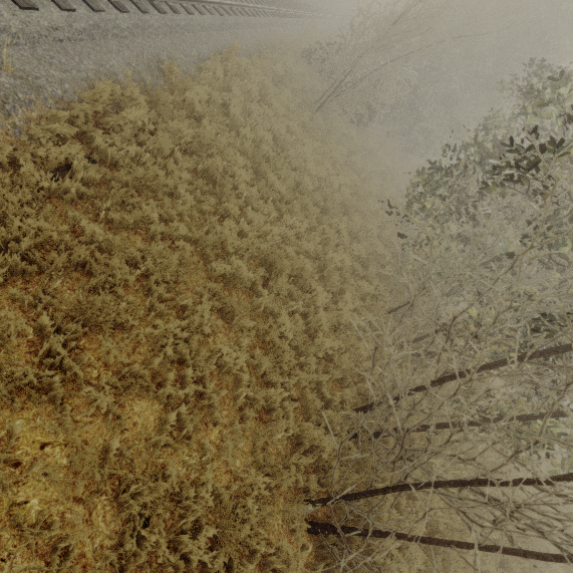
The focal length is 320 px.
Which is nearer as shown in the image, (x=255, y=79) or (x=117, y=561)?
(x=117, y=561)

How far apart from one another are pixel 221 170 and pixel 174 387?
5626 millimetres

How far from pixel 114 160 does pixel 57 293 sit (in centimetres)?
311

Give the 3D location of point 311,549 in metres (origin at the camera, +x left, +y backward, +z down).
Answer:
(-0.39, -5.21, 4.10)

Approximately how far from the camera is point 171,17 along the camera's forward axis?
958 cm

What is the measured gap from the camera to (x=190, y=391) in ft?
15.7

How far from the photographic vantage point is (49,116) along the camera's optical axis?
5258mm

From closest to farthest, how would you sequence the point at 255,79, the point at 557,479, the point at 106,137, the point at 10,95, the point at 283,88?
1. the point at 557,479
2. the point at 10,95
3. the point at 106,137
4. the point at 255,79
5. the point at 283,88

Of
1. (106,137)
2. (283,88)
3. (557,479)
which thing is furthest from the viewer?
(283,88)

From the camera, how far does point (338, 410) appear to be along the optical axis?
6461 millimetres

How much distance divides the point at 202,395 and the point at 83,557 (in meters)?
2.15

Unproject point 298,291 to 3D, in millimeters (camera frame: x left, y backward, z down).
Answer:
(-290, -7961, 107)

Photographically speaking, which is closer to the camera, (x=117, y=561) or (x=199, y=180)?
(x=117, y=561)

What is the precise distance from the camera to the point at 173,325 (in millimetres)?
4653

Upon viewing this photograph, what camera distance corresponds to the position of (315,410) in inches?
264

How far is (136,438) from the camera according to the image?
4.27 meters

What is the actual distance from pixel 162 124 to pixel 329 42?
18825 millimetres

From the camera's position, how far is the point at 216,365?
559 centimetres

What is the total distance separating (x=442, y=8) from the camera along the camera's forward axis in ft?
42.0

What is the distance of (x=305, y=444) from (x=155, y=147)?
21.6 feet

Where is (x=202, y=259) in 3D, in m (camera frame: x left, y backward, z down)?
(1.75, -6.58, -0.57)

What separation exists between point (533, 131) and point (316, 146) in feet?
34.1

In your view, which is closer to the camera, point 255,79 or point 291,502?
point 291,502
